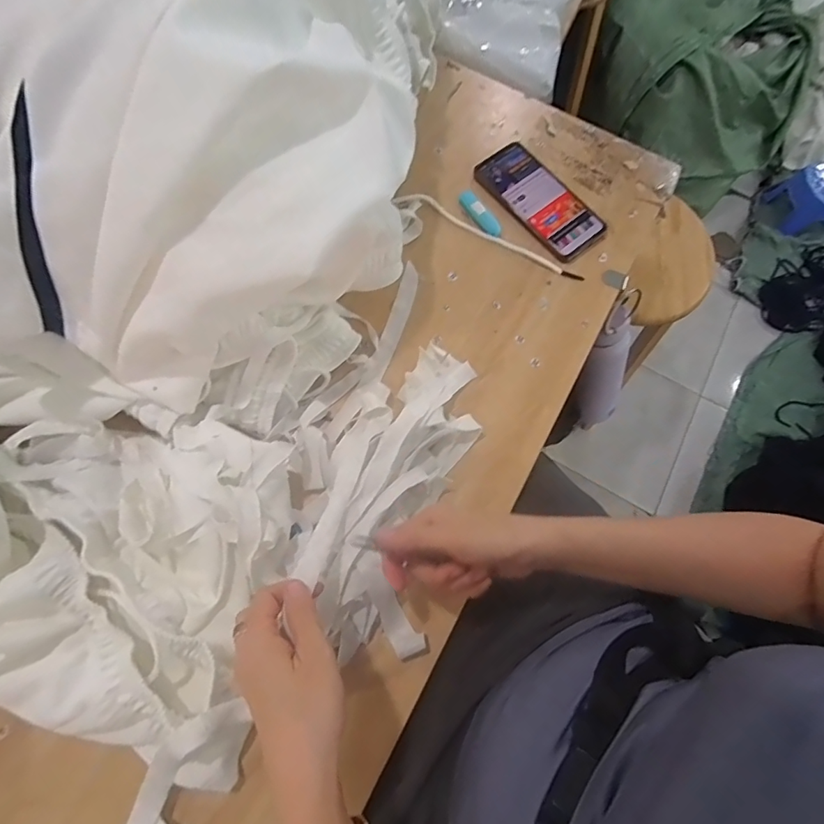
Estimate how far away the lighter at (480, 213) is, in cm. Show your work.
Opposite edges: (460, 193), (500, 236)
True span across the line of sight ≈ 7.0 cm
Span in pixels = sqrt((500 - 460)^2 + (236 - 193)^2) = 59 px
Focal length ≈ 480 px
Depth = focal length * true span / span in pixels = 480 * 7.0 / 59 = 56.9 cm
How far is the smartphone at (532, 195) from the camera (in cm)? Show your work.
Opposite edges: (491, 155), (589, 246)
True span across the line of sight ≈ 16.3 cm
Span in pixels = sqrt((589 - 491)^2 + (246 - 155)^2) = 134 px
Depth = focal length * true span / span in pixels = 480 * 16.3 / 134 = 58.4 cm
